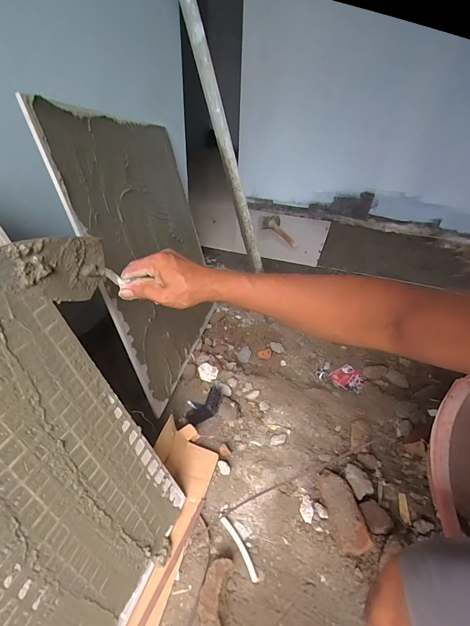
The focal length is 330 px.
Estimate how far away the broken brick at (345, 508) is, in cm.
58.1
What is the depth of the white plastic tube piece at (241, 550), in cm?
54.0
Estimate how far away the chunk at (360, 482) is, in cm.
62.8
